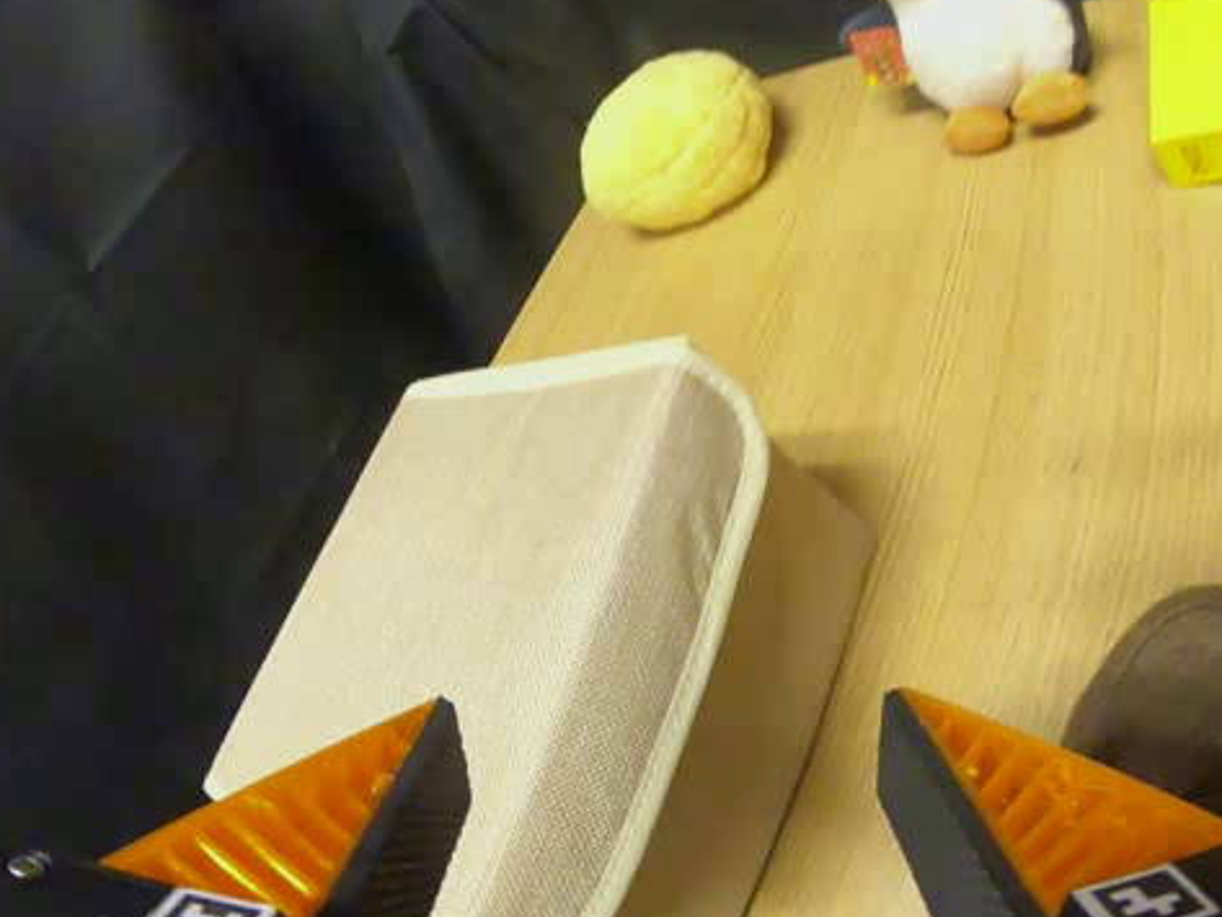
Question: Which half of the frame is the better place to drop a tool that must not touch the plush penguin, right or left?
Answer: left

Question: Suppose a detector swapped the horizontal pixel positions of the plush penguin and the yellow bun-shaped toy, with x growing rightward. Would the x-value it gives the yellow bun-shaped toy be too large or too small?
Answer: too large

